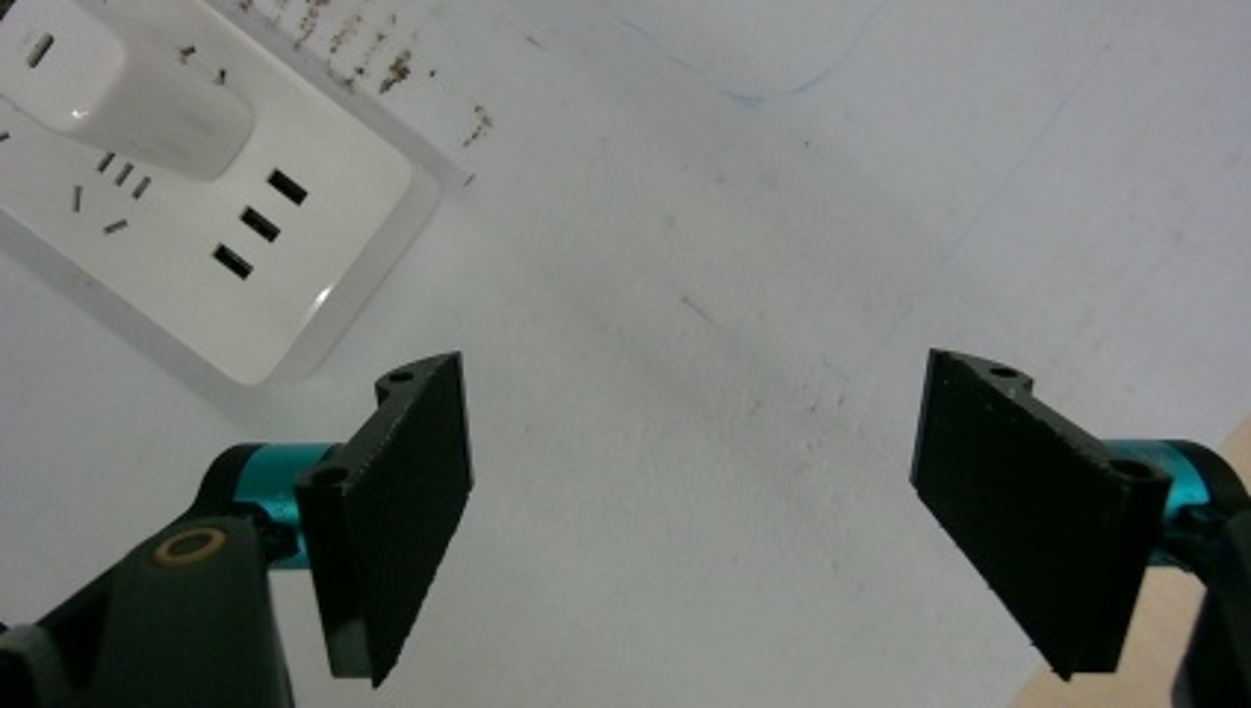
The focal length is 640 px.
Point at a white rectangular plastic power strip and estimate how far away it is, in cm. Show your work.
Pixel: (213, 190)
Edge pixels: (96, 279), (264, 52)
Span in the image = sqrt((264 - 96)^2 + (279 - 52)^2) = 282 px
Physical span: about 8.5 cm
Depth = focal length * physical span / span in the image = 640 * 8.5 / 282 = 19.3 cm
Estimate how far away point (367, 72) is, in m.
0.217
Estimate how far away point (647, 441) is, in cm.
22.5
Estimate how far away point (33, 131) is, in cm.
18.8
